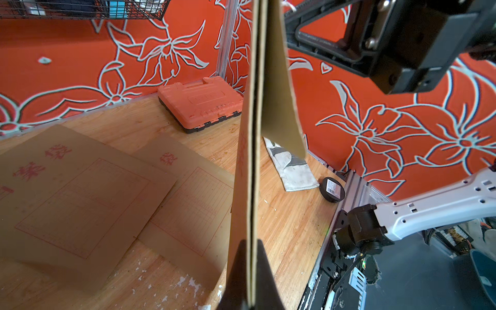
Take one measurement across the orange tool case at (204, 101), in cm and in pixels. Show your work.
Real span ≈ 27.0 cm
Opposite edges: (169, 111), (239, 93)
Apparent span = √((239 - 169)² + (111 - 93)²) = 72 px
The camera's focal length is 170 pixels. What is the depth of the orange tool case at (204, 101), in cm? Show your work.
Depth = focal length × real span / apparent span = 170 × 27.0 / 72 = 63.8 cm
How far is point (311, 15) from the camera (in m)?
0.13
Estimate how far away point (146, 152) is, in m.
0.47
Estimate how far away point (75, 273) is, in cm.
29.4
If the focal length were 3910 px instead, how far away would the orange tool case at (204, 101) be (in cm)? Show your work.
Depth = focal length × real span / apparent span = 3910 × 27.0 / 72 = 1466.2 cm
